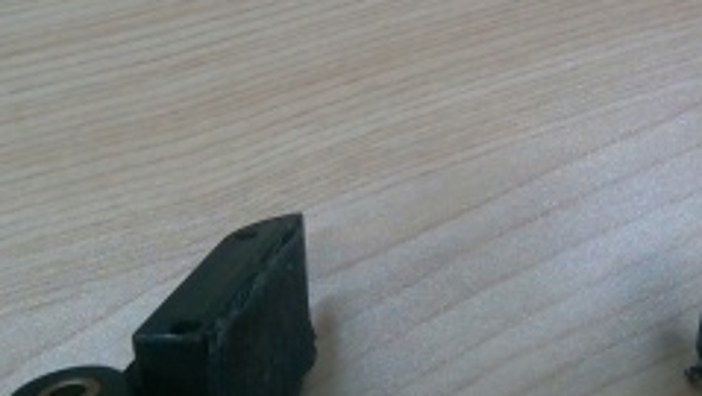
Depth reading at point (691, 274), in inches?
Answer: 4.1in.
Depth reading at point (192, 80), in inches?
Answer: 5.6in.
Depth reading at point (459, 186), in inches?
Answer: 4.7in.
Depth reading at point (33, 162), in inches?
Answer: 5.3in.
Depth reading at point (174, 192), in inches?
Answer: 5.0in.
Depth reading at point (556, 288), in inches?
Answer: 4.1in.
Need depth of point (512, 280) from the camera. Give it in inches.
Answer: 4.2in.
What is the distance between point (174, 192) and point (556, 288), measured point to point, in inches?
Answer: 2.9in.
